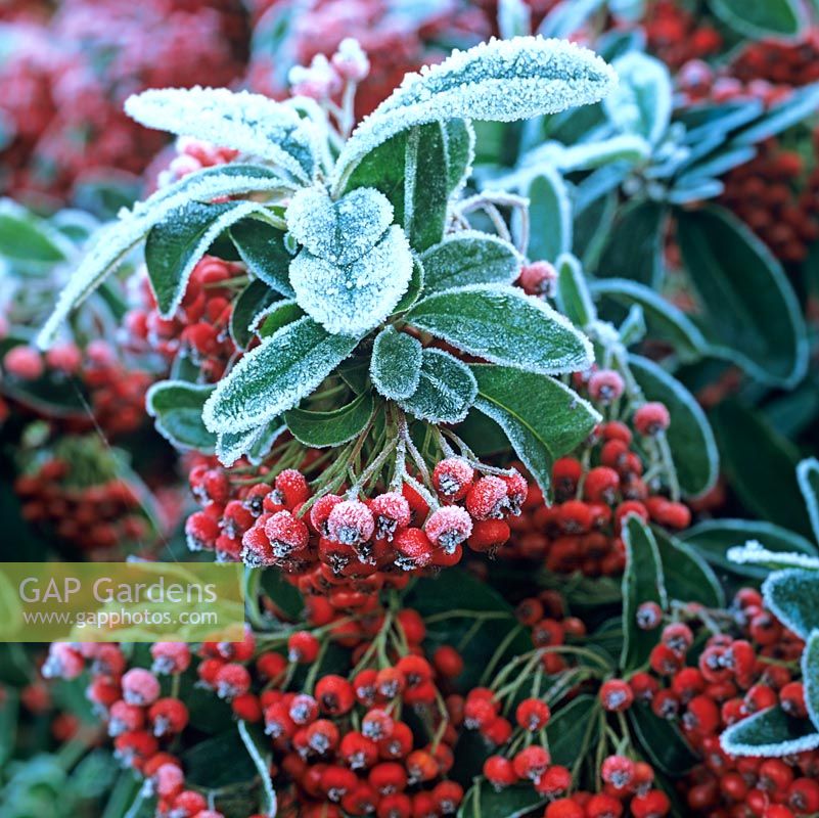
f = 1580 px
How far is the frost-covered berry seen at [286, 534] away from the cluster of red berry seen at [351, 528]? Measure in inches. They're about 0.5 inches apart.
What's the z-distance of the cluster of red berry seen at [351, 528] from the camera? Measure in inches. 9.6 inches, roughly.
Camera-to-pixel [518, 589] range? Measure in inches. Maybe 12.8 inches.
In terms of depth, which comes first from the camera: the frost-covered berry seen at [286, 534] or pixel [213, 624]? The frost-covered berry seen at [286, 534] is in front.
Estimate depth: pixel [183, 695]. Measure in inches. It's 12.0 inches away.
